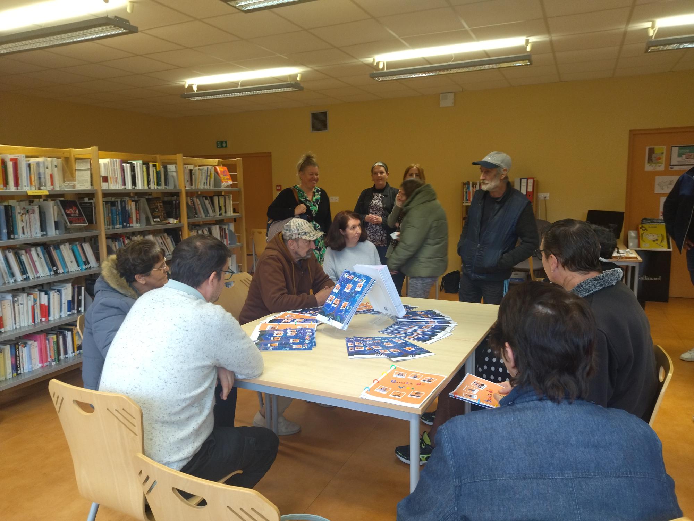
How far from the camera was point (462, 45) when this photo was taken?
474cm

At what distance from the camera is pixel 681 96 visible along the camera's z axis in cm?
585

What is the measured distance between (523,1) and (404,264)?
2157 millimetres

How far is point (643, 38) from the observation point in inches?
177

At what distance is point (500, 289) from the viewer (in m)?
3.36

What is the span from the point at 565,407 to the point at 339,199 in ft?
23.2

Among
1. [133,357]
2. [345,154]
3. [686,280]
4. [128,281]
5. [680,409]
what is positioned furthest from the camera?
[345,154]

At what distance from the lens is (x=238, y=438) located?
69.7 inches

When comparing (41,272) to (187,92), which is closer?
(41,272)

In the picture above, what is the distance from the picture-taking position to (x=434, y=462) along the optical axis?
1.04 meters

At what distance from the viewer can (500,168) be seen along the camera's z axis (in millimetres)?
3221

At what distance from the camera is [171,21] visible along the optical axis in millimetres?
3938

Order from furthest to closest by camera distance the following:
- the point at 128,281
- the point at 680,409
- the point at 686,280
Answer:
1. the point at 686,280
2. the point at 680,409
3. the point at 128,281

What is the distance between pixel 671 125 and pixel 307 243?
5530mm

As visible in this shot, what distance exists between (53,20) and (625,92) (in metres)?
6.32

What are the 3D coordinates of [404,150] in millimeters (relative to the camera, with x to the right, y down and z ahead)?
(874, -1681, 7371)

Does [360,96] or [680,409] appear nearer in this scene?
[680,409]

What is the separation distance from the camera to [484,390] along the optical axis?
67.6 inches

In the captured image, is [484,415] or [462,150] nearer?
[484,415]

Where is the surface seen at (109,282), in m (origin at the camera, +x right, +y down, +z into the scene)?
(-1.13, 0.10, 2.29)

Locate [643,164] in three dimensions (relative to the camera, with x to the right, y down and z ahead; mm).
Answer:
(3850, -1246, 6254)

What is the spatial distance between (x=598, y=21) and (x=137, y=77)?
4.98m

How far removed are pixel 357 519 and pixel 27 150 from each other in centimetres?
347
